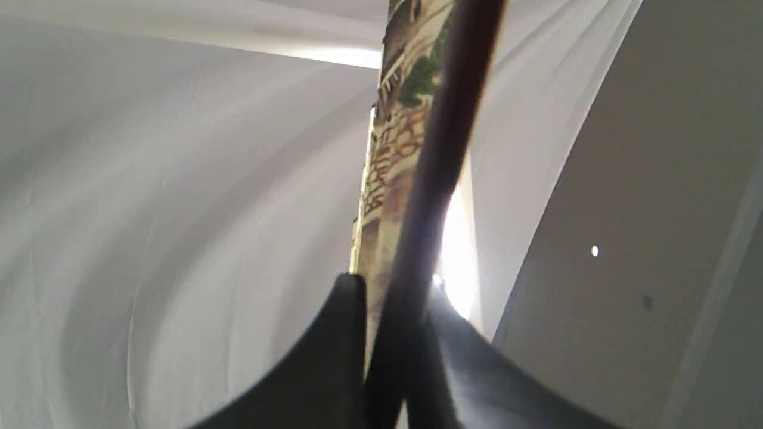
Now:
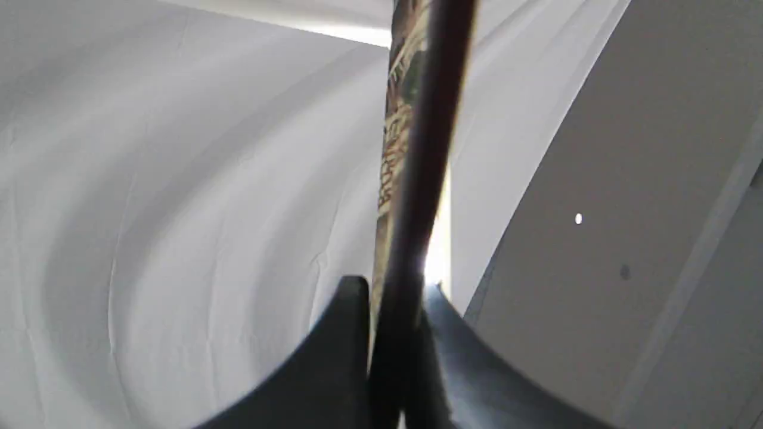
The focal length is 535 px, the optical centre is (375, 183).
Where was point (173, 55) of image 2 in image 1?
[184, 111]
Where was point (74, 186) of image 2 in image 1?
[90, 245]
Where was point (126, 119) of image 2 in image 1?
[140, 176]
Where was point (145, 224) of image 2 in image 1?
[161, 279]
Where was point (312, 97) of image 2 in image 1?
[321, 143]
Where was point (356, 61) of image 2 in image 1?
[362, 105]
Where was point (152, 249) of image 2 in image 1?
[169, 304]
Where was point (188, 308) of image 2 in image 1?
[207, 363]
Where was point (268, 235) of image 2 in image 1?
[284, 282]
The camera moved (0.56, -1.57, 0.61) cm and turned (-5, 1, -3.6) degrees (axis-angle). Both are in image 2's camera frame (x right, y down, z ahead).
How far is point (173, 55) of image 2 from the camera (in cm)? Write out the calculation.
Same point in image 1: (184, 111)
Lens distortion: small
Corrected for the turn = (184, 111) rotated by (5, -1, 3.6) degrees = (177, 50)
Shift in y = 50 - 55 = -5 px, too small to triangulate
Depth ≈ 118.1 cm
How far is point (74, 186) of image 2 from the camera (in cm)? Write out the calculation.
Same point in image 1: (90, 245)
Lens distortion: small
Corrected for the turn = (90, 245) rotated by (5, -1, 3.6) degrees = (77, 180)
Shift in y = 180 - 186 = -6 px, too small to triangulate
Depth ≈ 125.7 cm
